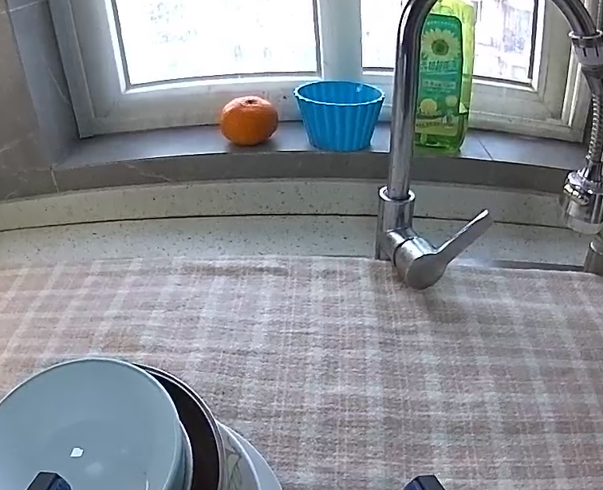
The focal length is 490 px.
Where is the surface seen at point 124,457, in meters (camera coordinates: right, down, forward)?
(-0.081, 0.096, 0.200)

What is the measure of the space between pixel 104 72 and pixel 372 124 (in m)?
0.399

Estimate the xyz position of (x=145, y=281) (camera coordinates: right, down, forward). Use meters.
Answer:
(-0.161, 0.035, 0.494)

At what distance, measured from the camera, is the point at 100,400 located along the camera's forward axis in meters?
0.220

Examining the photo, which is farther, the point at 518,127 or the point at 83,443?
the point at 518,127

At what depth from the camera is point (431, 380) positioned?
384mm

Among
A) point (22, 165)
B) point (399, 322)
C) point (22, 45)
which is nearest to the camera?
point (399, 322)

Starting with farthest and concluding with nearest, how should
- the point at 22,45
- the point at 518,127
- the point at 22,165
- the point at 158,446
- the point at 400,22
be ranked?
the point at 518,127 > the point at 22,165 > the point at 22,45 > the point at 400,22 > the point at 158,446

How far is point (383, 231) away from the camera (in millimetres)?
508

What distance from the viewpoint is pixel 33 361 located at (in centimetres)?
39.3

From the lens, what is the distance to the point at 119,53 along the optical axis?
675mm

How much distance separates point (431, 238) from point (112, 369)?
477 millimetres

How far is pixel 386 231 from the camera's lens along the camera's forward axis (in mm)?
501

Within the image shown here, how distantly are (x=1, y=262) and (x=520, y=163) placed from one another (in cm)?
71.6

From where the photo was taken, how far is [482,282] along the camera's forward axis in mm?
491

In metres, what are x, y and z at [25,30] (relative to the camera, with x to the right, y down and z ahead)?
(-0.345, -0.306, 0.542)

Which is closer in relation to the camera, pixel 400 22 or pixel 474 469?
pixel 474 469

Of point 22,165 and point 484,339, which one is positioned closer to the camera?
point 484,339

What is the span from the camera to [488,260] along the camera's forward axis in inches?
22.34

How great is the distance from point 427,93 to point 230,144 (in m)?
0.262

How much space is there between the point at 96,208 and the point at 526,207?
0.592 m

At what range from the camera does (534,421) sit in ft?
1.142

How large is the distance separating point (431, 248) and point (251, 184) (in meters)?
0.270
